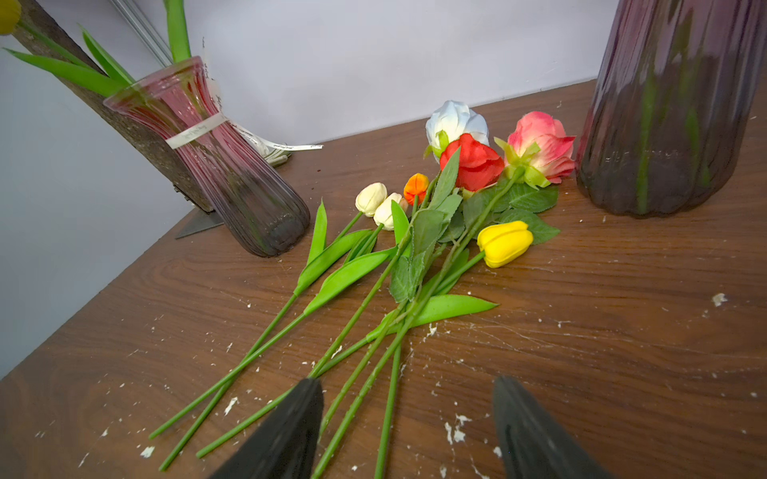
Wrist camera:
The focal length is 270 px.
Drawing a vertical divider line midway between the plain vase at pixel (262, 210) and the orange tulip at pixel (416, 185), which side of it is the orange tulip at pixel (416, 185) on, right or left?
A. right
B. left
A

Of the right or left border of the picture, which does the yellow tulip at pixel (504, 240) sit away from?
A. left
B. right
A

In a sideways sweep starting at the far right edge of the camera view, does the gripper line up with the plain vase before or after its current spot?
A. before
B. after
B

If someone wrongly assumed the yellow tulip at pixel (504, 240) and the plain vase were equally far from the camera, would they underestimate or overestimate how big the plain vase is compared with the yellow tulip at pixel (504, 240)?
A. overestimate
B. underestimate
B

If an ultrasonic sensor beside the lens pinged both, which echo would return first: the yellow tulip at pixel (504, 240) or the plain vase?
A. the yellow tulip
B. the plain vase
A

